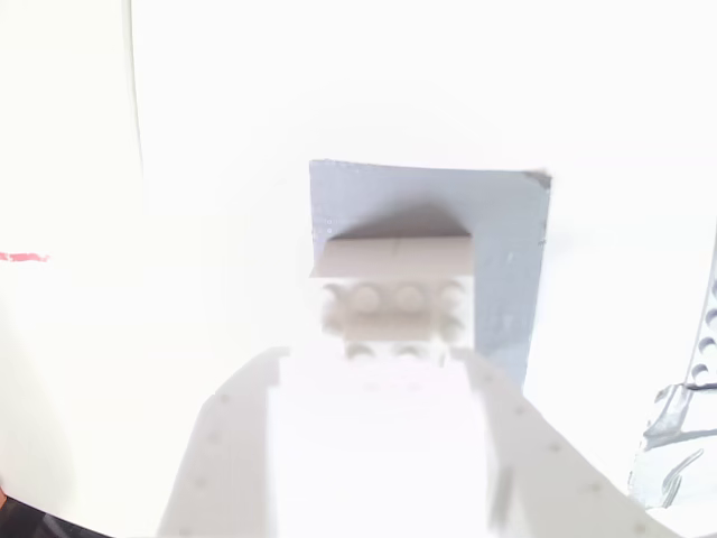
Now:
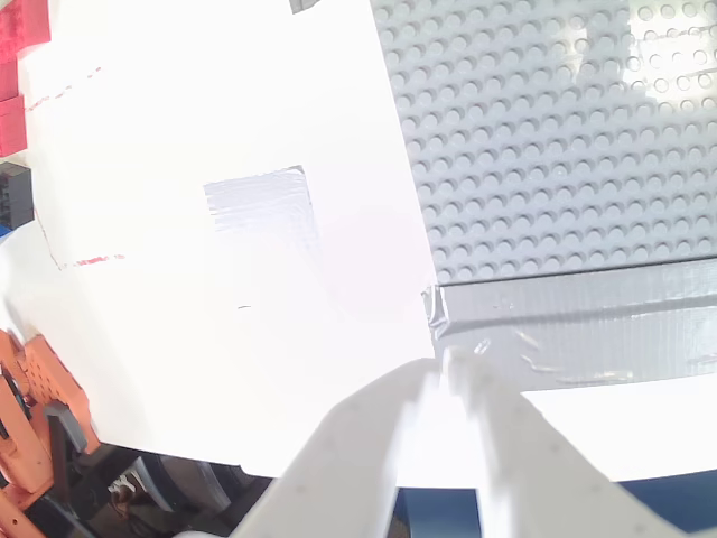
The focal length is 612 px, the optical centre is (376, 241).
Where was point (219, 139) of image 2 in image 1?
[399, 127]
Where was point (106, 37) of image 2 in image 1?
out of view
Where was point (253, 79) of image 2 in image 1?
[516, 37]
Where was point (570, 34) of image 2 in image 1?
out of view
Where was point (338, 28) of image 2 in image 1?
[694, 16]
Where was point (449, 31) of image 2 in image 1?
out of view
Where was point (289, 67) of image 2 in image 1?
[596, 43]
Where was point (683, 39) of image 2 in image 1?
out of view
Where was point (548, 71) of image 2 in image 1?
out of view
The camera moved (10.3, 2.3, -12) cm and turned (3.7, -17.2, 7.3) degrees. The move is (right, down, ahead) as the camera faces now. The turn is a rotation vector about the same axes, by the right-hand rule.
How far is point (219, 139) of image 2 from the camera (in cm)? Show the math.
Match in image 1: (399, 127)
Lens distortion: too large to triangulate
Estimated depth ~ 23.8 cm
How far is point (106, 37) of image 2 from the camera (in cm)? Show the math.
Match in image 1: out of view, so can't triangulate
Estimated depth ~ 24.5 cm
